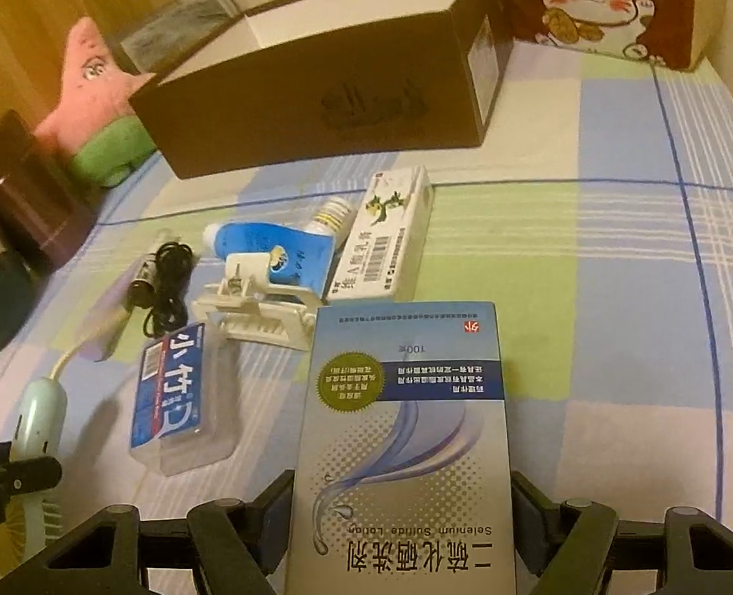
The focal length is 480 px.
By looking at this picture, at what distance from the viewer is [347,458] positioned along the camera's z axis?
0.123 meters

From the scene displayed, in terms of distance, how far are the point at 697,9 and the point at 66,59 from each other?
2.484ft

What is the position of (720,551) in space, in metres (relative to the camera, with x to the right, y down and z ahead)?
(0.063, 0.043, 0.060)

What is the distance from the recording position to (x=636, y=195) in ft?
0.937

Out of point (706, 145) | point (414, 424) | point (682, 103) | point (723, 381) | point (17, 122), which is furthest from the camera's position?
point (17, 122)

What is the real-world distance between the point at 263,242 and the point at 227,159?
18.8 centimetres

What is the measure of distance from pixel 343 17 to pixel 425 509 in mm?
600

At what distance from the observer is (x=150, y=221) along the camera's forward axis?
484 mm

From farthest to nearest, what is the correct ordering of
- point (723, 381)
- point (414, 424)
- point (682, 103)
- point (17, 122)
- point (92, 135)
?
point (92, 135) > point (17, 122) > point (682, 103) > point (723, 381) > point (414, 424)

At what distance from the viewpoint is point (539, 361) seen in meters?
0.227

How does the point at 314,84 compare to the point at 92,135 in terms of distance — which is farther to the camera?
the point at 92,135

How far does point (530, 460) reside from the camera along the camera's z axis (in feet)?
0.638

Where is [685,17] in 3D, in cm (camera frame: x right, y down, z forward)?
(28.9, -28.1, 33.0)

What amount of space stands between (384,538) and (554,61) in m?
0.502

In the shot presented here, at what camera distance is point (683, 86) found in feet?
1.185

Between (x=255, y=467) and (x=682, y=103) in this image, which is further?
(x=682, y=103)

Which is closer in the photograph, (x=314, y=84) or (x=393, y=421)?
(x=393, y=421)

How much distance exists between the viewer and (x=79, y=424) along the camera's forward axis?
30.7 cm

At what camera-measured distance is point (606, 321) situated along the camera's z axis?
230 millimetres

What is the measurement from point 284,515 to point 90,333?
30.1 cm

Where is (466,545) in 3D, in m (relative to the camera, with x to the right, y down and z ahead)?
(0.023, 0.059, 0.103)

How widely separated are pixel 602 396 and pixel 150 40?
79.1 cm

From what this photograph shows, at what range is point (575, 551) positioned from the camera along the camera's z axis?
2.69 inches
